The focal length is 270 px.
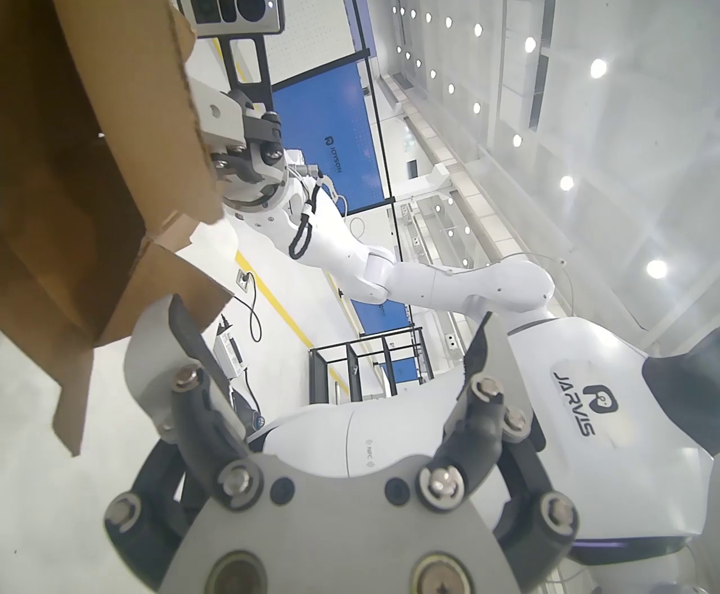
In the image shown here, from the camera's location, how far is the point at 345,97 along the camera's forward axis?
248.0 cm

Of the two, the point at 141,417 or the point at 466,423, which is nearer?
the point at 466,423

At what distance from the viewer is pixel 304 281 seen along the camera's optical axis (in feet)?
9.749

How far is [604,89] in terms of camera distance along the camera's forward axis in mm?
2594

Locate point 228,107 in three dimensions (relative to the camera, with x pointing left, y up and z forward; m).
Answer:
(0.053, 0.090, 0.120)

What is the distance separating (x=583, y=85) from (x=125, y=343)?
15.364ft

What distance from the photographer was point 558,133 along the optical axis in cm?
336.3

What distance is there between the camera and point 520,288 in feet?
1.466

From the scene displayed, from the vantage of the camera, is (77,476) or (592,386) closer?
(77,476)

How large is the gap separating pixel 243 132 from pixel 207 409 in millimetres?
128

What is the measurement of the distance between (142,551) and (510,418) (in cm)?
9.5

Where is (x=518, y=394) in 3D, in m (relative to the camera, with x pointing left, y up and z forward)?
(-0.054, -0.029, 0.082)

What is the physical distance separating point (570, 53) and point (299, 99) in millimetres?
3239

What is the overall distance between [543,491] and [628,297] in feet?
14.977

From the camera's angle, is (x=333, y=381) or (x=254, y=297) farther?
(x=333, y=381)

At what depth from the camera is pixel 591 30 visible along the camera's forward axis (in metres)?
2.458

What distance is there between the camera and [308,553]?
46 mm

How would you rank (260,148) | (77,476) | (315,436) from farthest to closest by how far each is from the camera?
(315,436) > (77,476) > (260,148)

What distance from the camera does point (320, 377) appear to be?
2.624 metres

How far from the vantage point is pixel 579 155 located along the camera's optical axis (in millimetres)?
3188

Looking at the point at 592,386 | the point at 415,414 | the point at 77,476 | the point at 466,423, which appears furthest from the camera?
the point at 415,414

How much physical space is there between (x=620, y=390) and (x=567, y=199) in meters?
4.562

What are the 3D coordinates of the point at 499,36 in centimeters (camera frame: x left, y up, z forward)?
(-226.0, 385.4, 358.5)
